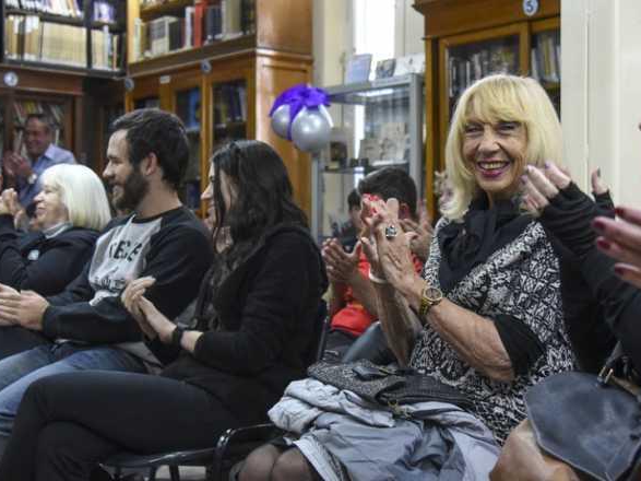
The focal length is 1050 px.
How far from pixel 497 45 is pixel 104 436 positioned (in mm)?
4097

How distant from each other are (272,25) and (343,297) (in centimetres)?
387

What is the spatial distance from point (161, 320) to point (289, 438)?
24.4 inches

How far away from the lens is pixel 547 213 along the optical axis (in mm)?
1707

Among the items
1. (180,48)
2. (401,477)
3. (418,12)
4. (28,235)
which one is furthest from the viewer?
(180,48)

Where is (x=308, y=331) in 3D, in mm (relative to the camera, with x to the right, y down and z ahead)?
(-30, 225, 2602)

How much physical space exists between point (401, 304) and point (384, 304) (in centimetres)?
4

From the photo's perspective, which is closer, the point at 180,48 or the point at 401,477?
the point at 401,477

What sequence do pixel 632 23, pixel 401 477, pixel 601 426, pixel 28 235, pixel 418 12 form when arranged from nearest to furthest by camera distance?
1. pixel 601 426
2. pixel 401 477
3. pixel 632 23
4. pixel 28 235
5. pixel 418 12

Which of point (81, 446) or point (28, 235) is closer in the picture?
point (81, 446)

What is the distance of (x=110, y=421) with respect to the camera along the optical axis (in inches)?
95.6

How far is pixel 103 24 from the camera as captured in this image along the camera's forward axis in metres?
8.86

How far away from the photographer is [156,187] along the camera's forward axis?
10.4ft

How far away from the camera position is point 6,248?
11.8 feet

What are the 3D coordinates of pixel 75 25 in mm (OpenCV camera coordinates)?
(-2048, -1797, 8745)

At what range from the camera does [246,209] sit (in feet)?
8.79

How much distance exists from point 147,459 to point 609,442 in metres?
1.26

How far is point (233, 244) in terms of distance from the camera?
2.71 meters

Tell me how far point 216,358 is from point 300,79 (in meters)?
5.30

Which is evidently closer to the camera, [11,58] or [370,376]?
[370,376]

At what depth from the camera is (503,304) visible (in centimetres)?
214

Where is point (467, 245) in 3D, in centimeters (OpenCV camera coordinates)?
(32, 1, 228)

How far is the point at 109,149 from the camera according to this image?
325 cm
